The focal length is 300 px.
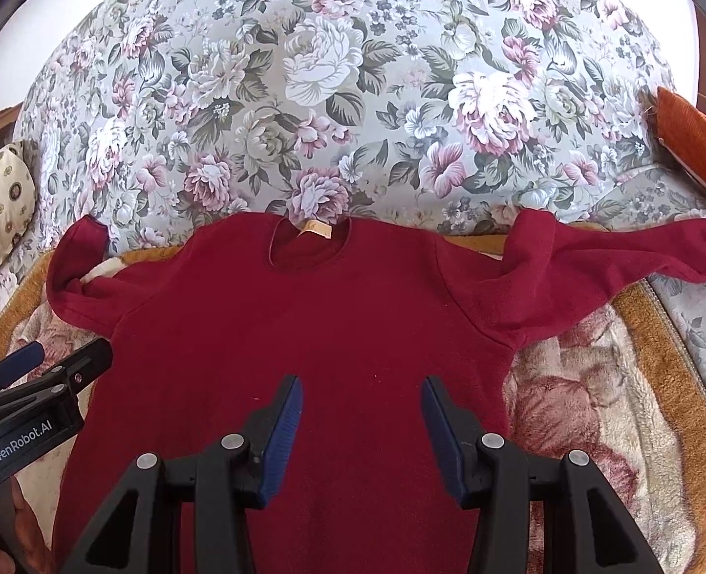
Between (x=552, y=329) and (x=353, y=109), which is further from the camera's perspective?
(x=353, y=109)

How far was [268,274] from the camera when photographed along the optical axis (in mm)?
318

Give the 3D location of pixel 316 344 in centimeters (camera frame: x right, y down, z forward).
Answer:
(-2.8, 4.5, 23.0)

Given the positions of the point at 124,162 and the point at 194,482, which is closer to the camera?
the point at 194,482

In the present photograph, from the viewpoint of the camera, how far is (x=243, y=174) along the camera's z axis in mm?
353

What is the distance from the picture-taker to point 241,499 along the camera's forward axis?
58 mm

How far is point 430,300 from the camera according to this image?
258 mm

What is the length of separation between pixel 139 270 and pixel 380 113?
1.219 ft

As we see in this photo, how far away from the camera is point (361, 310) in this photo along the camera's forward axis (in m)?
0.26

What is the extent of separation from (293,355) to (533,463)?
0.19 meters

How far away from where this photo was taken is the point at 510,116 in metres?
0.30

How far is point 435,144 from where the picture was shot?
32.7 cm

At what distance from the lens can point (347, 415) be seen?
0.600 ft

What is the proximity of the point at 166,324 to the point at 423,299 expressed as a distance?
0.811 feet

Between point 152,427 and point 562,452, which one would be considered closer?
point 562,452

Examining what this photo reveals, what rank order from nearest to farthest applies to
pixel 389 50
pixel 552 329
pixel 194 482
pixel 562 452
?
1. pixel 194 482
2. pixel 562 452
3. pixel 552 329
4. pixel 389 50

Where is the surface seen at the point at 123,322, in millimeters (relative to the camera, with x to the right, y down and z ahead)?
(-243, 33, 251)

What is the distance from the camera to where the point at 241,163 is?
347mm

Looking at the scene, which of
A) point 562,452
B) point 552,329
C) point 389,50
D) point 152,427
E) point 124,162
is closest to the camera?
point 562,452

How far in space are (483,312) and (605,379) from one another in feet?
0.44

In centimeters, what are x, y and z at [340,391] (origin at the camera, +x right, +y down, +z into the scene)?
(-0.9, 7.1, 19.7)

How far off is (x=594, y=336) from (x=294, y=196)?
374 millimetres

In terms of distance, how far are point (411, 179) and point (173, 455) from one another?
1.201 ft
